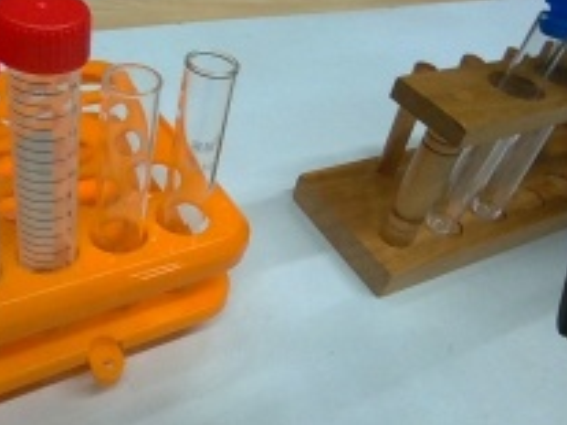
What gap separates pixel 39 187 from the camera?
0.470 ft

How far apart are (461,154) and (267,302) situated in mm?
100

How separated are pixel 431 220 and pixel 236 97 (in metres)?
0.140

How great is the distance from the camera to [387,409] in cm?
21.5

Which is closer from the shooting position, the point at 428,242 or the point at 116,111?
the point at 116,111

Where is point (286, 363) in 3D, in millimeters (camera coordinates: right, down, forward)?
(0, 55, 219)

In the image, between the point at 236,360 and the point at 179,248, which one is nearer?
the point at 179,248

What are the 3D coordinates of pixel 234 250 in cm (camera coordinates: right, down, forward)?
(-1.7, 1.2, 19.3)

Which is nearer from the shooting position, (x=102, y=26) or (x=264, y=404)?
(x=264, y=404)

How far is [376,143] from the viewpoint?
0.345 m

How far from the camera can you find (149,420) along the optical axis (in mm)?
189

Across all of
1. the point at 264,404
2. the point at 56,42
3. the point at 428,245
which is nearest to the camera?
the point at 56,42

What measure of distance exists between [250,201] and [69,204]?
0.446 feet

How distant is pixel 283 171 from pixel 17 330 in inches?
6.87

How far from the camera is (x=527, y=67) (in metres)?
0.231

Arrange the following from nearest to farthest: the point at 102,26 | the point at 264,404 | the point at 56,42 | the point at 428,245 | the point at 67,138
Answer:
1. the point at 56,42
2. the point at 67,138
3. the point at 264,404
4. the point at 428,245
5. the point at 102,26

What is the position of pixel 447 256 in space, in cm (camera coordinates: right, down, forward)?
(6.9, 1.9, 26.6)

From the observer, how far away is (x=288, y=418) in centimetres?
20.3

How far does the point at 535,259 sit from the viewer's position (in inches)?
11.78

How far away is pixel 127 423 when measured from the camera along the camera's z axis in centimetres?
18.6

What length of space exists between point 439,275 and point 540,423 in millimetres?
71

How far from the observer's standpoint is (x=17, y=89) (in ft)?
0.405

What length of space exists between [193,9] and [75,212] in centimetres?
36.2
